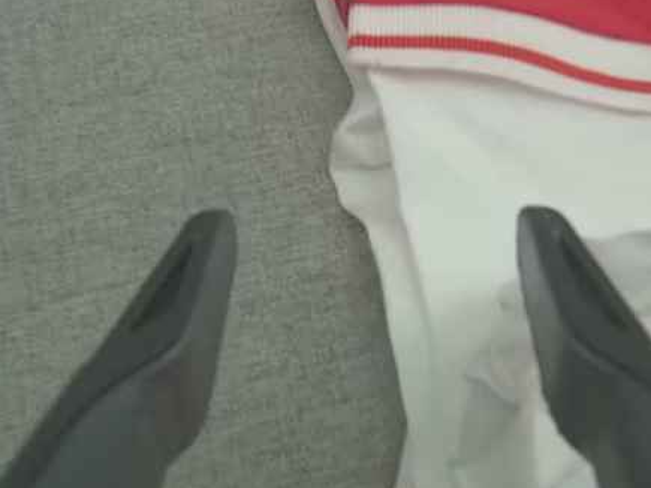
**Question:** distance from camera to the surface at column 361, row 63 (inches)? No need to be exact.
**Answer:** 6 inches

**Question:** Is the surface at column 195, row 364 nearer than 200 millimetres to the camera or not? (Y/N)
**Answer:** Y

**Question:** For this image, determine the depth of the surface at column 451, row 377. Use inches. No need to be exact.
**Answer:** 5 inches

